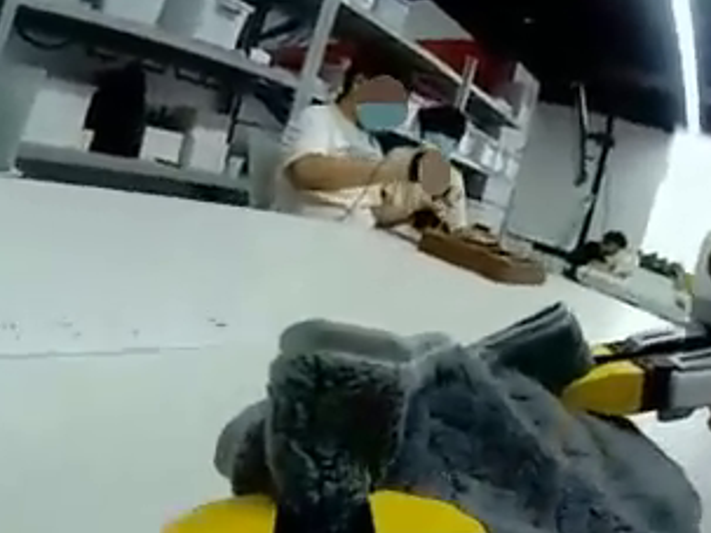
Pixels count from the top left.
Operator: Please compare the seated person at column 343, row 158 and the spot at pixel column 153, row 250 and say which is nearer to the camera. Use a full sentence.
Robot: Measured from the camera, the closer of the seated person at column 343, row 158 and the spot at pixel column 153, row 250 is the spot at pixel column 153, row 250.
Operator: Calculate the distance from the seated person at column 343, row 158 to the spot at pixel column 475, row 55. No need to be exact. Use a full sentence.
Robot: The seated person at column 343, row 158 and the spot at pixel column 475, row 55 are 376 centimetres apart.
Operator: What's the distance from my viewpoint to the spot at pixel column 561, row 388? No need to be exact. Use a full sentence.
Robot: The spot at pixel column 561, row 388 appears at a camera distance of 25 centimetres.
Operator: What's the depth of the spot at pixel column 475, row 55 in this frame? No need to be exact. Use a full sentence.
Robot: The camera sees the spot at pixel column 475, row 55 at a depth of 448 centimetres.
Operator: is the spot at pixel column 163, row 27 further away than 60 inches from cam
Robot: Yes.
